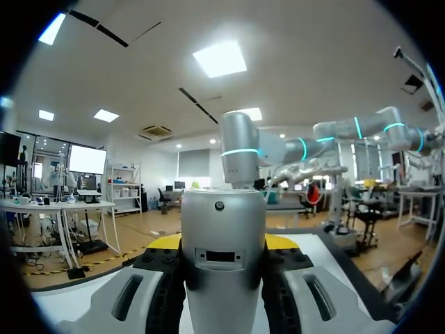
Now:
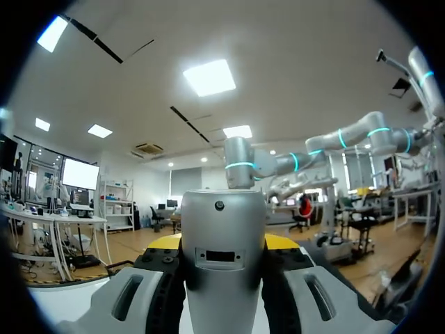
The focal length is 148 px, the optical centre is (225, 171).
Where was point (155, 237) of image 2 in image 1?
[162, 219]
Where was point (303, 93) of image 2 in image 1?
[315, 79]
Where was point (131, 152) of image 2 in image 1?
[139, 135]
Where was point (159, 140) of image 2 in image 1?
[167, 122]
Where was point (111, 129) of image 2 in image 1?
[118, 112]
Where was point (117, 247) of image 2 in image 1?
[125, 230]
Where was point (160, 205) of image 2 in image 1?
[167, 187]
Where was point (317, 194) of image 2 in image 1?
[325, 181]
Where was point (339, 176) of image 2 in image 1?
[348, 165]
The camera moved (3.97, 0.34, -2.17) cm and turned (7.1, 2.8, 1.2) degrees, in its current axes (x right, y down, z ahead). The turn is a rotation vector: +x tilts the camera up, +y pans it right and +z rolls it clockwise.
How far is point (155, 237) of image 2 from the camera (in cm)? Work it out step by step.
Same point in image 1: (162, 219)
Lens distortion: too large to triangulate
Depth ~ 351.2 cm
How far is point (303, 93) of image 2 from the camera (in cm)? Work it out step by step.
Same point in image 1: (315, 79)
Lens distortion: too large to triangulate
Depth ~ 200.8 cm
